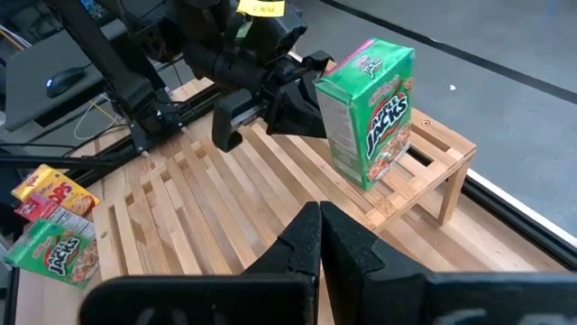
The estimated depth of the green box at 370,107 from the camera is 0.227 metres.
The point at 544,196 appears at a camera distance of 1.231 metres.
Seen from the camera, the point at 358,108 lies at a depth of 0.218 metres.
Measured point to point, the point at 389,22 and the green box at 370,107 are 2.554 metres apart.
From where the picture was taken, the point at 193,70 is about 0.351 metres away.
